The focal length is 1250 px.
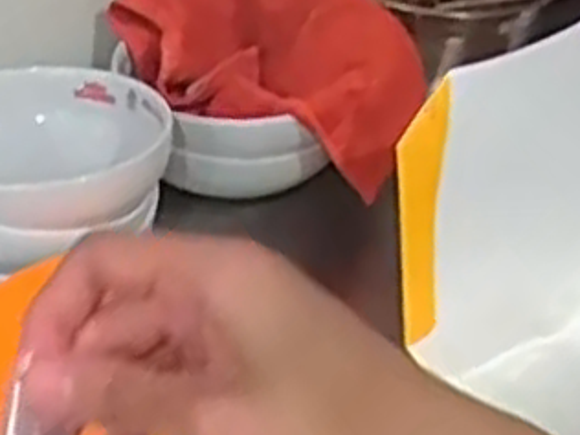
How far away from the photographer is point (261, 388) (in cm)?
31.3

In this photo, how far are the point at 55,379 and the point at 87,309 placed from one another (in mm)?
22

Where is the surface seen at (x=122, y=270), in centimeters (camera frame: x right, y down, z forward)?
(-4.5, 1.4, 33.5)

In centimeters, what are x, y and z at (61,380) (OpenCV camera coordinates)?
(-6.1, 4.4, 33.1)

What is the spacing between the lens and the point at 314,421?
0.311 metres

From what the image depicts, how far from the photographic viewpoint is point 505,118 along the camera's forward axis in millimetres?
804

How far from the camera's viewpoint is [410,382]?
31.3cm

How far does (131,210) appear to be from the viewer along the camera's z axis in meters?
0.731

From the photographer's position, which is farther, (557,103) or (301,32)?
(301,32)

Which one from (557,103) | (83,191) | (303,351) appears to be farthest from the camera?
(557,103)

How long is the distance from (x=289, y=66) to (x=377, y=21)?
0.071 m

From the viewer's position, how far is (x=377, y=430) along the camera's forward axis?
31.0cm

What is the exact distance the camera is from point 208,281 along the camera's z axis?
32.1cm

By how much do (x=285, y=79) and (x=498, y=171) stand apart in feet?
0.538

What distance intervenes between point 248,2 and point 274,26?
0.089ft

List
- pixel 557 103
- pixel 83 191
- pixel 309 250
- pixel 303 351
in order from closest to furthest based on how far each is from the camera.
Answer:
1. pixel 303 351
2. pixel 83 191
3. pixel 557 103
4. pixel 309 250

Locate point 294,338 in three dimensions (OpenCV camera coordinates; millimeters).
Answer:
(1, 30, 314)

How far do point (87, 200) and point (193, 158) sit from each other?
120 mm

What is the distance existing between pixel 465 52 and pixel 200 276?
2.104ft

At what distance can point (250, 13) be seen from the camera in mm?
886

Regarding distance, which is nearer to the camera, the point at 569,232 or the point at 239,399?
the point at 239,399

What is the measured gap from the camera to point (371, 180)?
0.824 metres

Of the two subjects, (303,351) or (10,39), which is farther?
(10,39)
